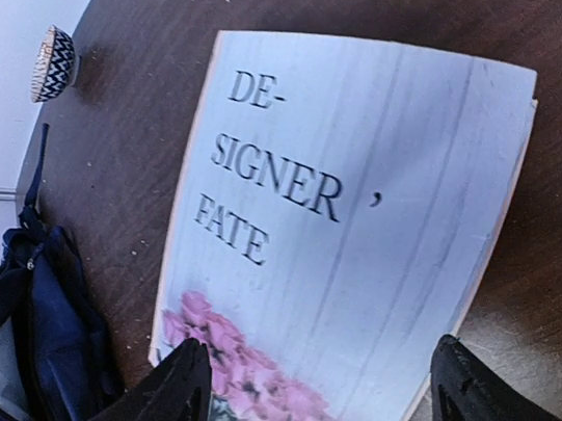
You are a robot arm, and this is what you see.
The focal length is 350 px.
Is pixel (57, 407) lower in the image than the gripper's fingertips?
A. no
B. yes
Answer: B
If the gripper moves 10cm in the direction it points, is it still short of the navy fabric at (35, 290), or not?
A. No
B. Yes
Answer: B
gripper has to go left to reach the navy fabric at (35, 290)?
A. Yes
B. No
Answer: A
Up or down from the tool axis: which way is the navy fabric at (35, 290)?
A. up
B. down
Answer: B
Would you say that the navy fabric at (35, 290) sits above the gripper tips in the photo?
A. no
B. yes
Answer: B
